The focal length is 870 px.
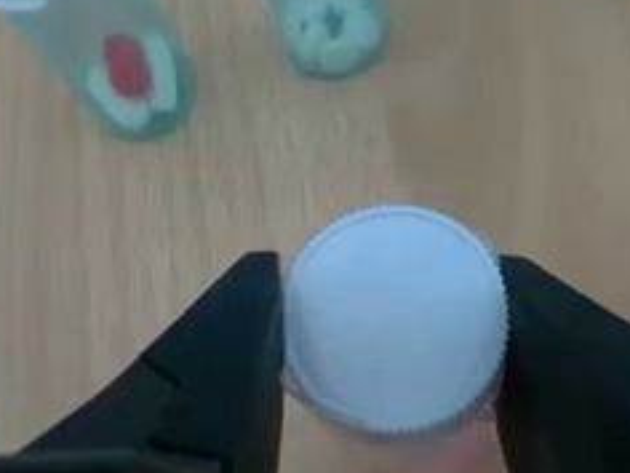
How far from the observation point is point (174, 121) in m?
0.177

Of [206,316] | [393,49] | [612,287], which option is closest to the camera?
[206,316]

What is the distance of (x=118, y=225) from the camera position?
6.90 inches

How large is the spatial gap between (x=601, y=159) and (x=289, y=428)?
3.05 inches

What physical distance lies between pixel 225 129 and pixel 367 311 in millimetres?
90

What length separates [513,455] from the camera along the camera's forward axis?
10.0 cm

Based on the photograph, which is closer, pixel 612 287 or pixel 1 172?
pixel 612 287

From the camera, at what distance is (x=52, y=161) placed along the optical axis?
7.15 inches

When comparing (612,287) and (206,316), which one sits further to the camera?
(612,287)

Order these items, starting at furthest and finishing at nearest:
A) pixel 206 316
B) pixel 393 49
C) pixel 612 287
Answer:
pixel 393 49 → pixel 612 287 → pixel 206 316

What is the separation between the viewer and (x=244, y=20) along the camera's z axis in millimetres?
186

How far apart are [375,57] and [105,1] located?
6.2cm

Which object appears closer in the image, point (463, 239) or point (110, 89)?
point (463, 239)

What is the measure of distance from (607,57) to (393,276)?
3.83 inches

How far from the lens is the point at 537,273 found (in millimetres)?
103

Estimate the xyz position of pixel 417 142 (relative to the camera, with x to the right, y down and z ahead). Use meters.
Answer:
(0.020, -0.019, 0.172)

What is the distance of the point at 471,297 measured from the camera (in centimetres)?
9.6

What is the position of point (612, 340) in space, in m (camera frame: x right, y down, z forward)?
(0.028, 0.010, 0.082)

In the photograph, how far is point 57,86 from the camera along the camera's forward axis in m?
0.187

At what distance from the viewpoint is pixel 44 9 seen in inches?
5.00

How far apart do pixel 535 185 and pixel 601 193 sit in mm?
12

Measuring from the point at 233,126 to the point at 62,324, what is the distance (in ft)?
0.170

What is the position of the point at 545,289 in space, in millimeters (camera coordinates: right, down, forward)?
(26, 6, 97)
